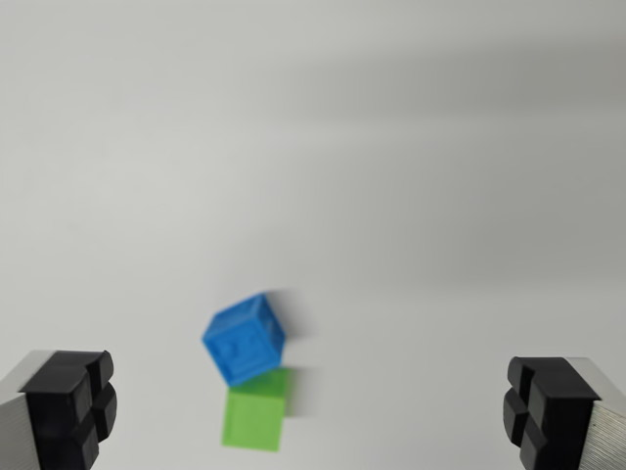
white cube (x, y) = no white cube in this image
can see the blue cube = yes
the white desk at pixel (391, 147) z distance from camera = 44.5 cm
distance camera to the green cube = 45.1 cm
